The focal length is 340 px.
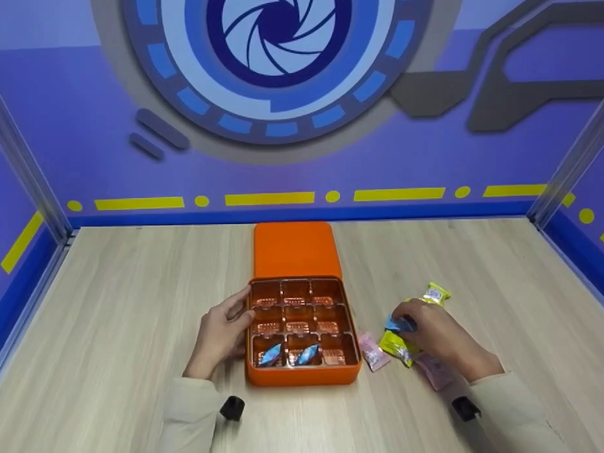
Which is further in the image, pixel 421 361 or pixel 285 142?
pixel 285 142

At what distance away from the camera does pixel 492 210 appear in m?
0.94

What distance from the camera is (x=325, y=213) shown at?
34.64 inches

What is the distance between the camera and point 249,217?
2.824 feet

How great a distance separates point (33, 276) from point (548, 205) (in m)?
1.24

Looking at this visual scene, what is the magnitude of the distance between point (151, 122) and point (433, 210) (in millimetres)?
704

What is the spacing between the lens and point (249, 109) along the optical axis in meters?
0.68

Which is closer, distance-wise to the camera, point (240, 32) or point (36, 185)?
point (240, 32)

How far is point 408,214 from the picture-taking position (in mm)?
914

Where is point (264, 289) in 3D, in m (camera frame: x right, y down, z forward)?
(-0.077, 0.127, 0.697)

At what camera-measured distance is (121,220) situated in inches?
31.92

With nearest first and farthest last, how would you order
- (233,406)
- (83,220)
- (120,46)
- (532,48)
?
(233,406)
(120,46)
(532,48)
(83,220)

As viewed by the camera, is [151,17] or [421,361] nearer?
[151,17]

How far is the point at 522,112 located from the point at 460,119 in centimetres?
11.4

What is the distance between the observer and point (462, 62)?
67.8 centimetres

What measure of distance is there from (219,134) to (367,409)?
0.57 m

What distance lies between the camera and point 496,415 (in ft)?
1.57

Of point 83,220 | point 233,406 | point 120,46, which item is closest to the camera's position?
point 233,406

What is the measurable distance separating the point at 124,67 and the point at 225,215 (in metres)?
0.40

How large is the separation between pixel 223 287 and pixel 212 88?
1.314 feet

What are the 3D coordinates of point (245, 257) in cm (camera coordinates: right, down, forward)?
(-13.0, 7.2, 77.3)

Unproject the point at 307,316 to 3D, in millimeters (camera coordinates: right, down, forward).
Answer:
(7, 169, 657)

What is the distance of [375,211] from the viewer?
898mm
